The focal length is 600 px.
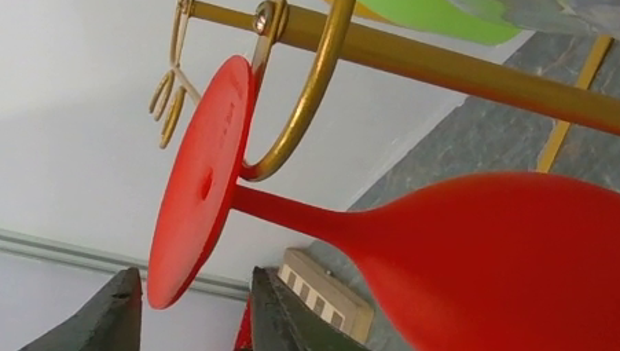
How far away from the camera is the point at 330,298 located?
2.610ft

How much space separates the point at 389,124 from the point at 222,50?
0.736 feet

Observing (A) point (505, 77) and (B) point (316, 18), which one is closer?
(B) point (316, 18)

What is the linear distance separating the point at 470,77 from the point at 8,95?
656mm

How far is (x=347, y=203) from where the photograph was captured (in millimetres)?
877

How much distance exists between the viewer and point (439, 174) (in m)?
0.69

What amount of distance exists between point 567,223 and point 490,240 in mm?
23

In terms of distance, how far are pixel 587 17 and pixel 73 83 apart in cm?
59.2

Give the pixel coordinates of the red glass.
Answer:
[569, 280]

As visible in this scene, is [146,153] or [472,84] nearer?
[472,84]

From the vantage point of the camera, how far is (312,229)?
0.18m

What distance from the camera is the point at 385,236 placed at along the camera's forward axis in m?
0.18

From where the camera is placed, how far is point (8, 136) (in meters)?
0.74

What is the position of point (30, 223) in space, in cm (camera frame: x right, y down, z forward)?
(-46.5, 7.9, 92.7)

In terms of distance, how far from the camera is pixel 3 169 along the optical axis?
0.81 metres

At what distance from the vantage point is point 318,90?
120 mm

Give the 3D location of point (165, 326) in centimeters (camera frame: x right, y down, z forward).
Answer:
(-25.3, 26.7, 101.0)
